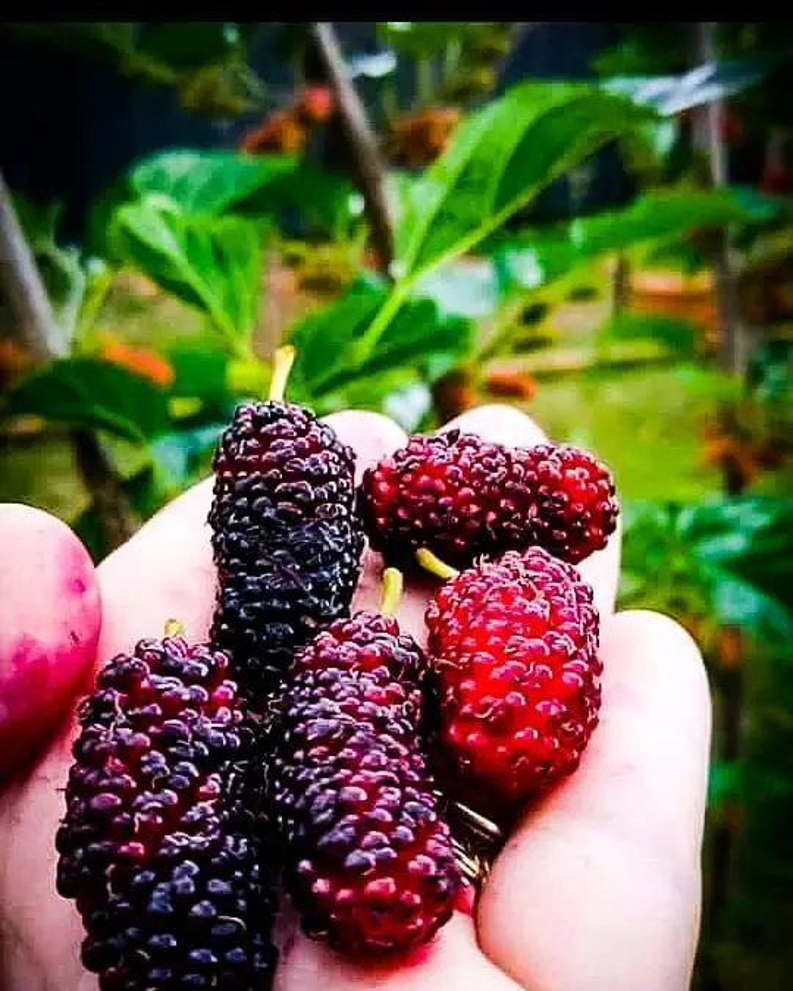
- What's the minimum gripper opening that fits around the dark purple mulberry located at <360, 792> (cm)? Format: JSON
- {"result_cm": 1.3}
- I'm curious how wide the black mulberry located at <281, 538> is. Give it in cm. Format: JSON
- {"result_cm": 1.5}
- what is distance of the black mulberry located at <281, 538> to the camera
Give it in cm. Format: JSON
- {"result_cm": 20.8}
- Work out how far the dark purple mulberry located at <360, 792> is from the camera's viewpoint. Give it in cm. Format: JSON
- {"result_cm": 18.3}
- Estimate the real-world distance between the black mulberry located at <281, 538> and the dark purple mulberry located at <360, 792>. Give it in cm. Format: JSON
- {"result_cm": 3.4}
